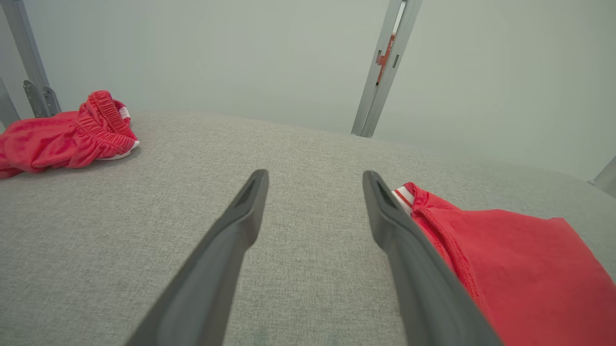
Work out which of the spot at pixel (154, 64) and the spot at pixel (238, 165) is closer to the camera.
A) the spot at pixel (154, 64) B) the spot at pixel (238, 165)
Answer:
B) the spot at pixel (238, 165)
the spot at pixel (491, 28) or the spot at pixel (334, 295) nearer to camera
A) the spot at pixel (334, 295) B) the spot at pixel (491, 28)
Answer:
A) the spot at pixel (334, 295)
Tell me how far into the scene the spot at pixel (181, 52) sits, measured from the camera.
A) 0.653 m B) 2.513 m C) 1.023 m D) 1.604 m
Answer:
A) 0.653 m
